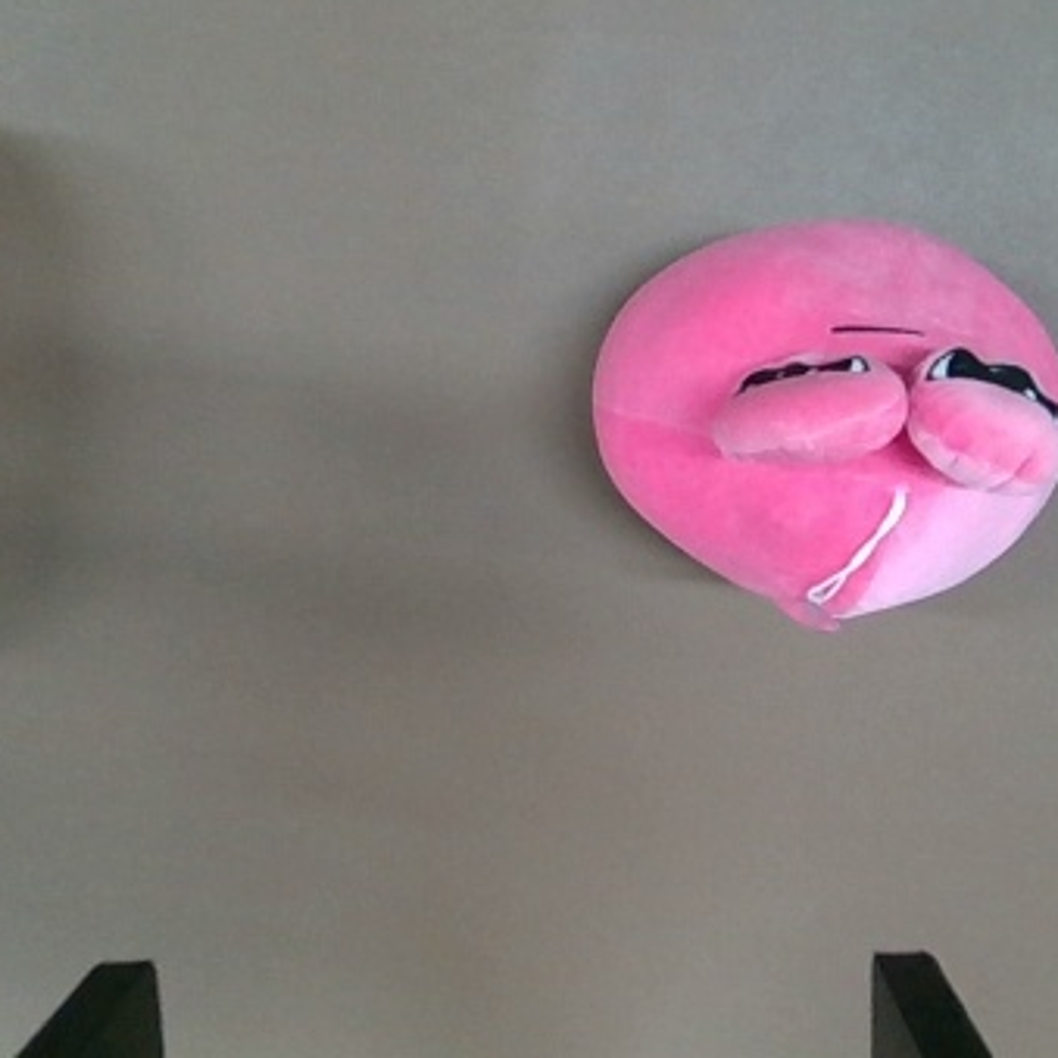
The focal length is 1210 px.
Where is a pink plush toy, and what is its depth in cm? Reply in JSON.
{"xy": [828, 401], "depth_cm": 38.4}
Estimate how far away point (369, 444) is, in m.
0.561
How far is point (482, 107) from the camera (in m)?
0.525
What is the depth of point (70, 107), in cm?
53.1
